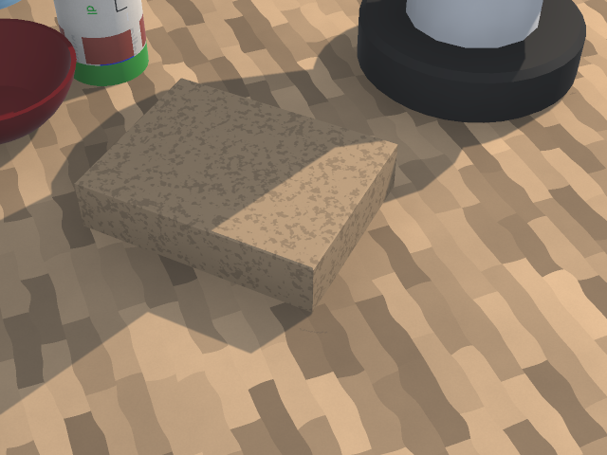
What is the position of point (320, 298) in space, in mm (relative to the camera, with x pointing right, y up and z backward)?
(8, -34, -447)

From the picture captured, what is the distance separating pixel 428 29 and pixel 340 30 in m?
0.086

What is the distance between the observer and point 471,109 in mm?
539

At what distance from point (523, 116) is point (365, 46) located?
10.2cm

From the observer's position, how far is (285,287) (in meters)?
0.441

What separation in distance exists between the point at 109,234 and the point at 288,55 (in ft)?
0.615

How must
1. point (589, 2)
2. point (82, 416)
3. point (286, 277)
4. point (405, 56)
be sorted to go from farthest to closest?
1. point (589, 2)
2. point (405, 56)
3. point (286, 277)
4. point (82, 416)

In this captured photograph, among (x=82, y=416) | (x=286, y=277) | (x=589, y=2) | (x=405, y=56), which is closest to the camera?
(x=82, y=416)

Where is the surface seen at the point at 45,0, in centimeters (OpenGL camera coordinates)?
(-17.7, 15.6, -64.6)

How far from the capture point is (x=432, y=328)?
438 mm

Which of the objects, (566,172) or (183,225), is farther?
(566,172)

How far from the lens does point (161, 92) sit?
0.570m

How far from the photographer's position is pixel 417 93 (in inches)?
21.39

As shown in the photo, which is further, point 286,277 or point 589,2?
point 589,2

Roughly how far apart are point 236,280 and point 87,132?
150 millimetres

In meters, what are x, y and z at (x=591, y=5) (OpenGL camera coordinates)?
(0.197, 0.153, -0.644)

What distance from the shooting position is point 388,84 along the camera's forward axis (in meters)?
0.556

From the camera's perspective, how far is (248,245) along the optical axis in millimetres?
434

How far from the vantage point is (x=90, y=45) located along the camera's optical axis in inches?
21.80

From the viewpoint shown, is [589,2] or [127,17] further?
[589,2]

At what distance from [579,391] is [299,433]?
125 millimetres

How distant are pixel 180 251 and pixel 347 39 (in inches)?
8.73

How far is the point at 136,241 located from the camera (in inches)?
18.60
